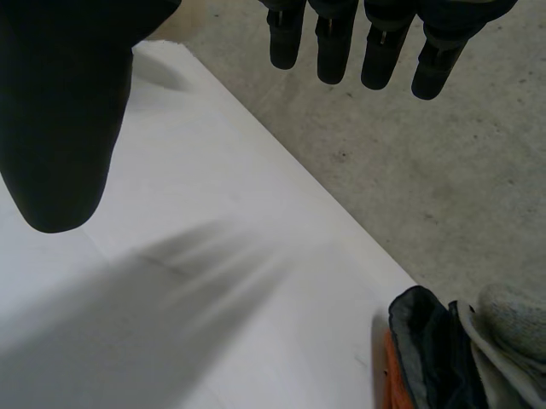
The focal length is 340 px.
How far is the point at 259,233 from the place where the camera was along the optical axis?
14.74 inches

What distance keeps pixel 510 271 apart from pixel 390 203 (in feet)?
0.791

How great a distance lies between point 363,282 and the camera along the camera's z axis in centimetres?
47.8

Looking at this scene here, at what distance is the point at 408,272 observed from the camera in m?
0.674

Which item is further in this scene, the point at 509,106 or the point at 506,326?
the point at 509,106

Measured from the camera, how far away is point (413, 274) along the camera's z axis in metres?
0.671

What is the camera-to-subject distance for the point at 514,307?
265 mm

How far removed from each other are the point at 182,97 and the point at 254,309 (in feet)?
1.216

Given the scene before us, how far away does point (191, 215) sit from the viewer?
0.315 meters

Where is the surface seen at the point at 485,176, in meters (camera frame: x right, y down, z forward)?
(0.383, -0.045, 0.595)

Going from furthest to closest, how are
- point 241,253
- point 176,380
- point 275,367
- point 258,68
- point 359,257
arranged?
point 258,68 > point 359,257 > point 241,253 > point 275,367 > point 176,380

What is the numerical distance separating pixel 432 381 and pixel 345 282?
176 millimetres

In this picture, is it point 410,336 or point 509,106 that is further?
point 509,106

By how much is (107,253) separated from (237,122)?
1.447 ft

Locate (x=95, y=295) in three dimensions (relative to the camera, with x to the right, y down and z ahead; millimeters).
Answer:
(-102, 55, 195)

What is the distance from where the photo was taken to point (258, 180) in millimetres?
485

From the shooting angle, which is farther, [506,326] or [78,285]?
[506,326]

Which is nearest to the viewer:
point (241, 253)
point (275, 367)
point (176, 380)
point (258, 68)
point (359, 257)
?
point (176, 380)

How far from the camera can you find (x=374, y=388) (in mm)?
310

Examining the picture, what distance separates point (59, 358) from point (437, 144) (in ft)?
2.097

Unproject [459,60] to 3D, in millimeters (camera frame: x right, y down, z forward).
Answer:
(330, -247, 580)

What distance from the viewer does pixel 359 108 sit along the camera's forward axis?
0.659m

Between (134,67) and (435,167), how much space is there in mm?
538
